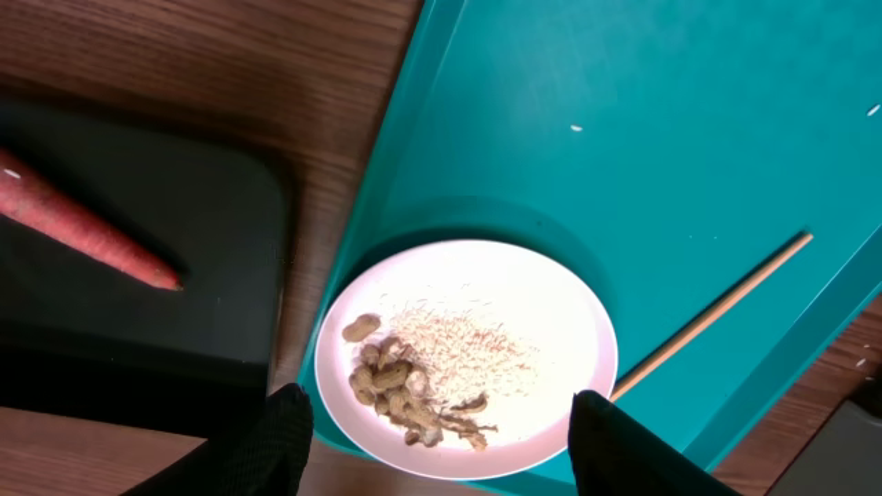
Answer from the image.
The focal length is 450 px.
vector from the fingertips to the tapered orange carrot, camera axes (x right, y down, z forward), in cm?
(-20.9, -5.7, 13.3)

